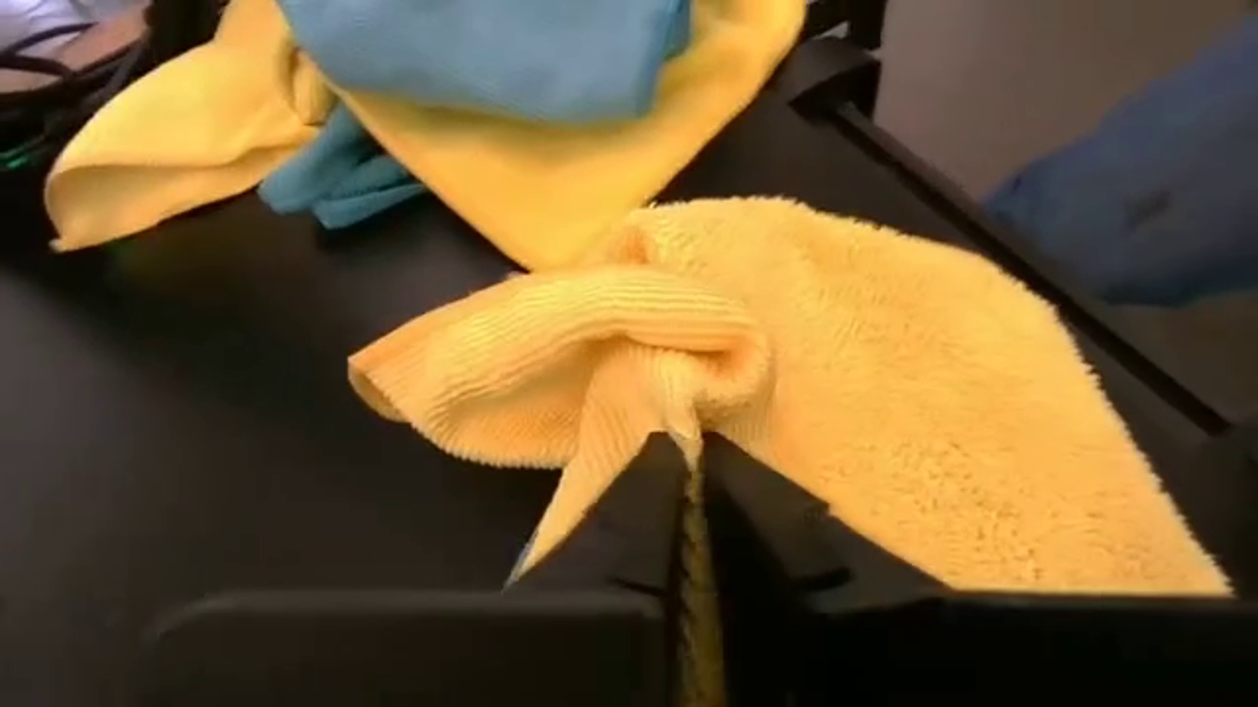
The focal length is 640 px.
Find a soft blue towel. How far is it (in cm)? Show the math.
Pixel: (539, 59)
Edge pixels: (315, 61), (663, 61)
Size in pixels = 663 - 315 = 348 px
True size ≈ 12.1 cm
Depth = focal length × true size / size in pixels = 640 × 12.1 / 348 = 22.3 cm
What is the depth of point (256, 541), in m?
0.199
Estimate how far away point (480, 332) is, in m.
0.130
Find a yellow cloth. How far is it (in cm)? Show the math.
Pixel: (832, 295)
Edge pixels: (350, 366), (1110, 406)
Size in pixels = √((1110 - 350)² + (406 - 366)²) = 761 px
True size ≈ 17.7 cm
Depth = focal length × true size / size in pixels = 640 × 17.7 / 761 = 14.9 cm
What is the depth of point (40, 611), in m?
0.205
